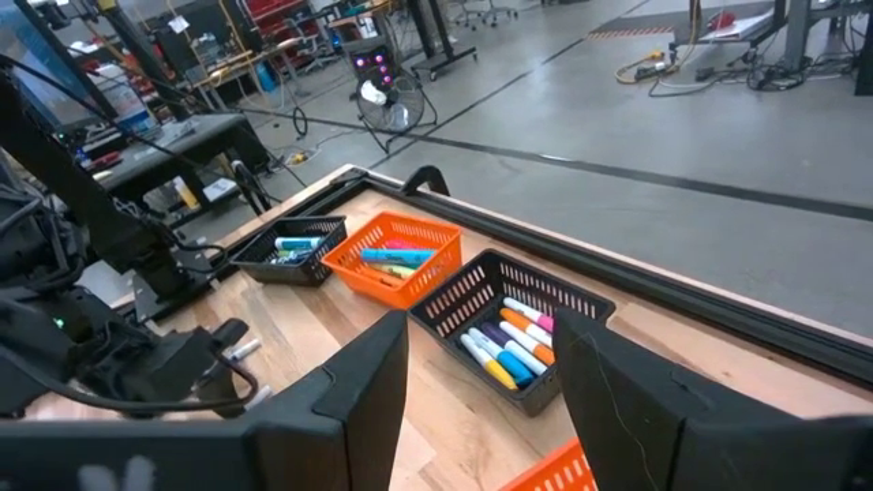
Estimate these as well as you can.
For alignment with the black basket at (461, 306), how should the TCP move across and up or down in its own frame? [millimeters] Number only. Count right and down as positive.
13, 156
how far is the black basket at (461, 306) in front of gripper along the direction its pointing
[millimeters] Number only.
301
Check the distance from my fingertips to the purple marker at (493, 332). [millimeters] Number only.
321
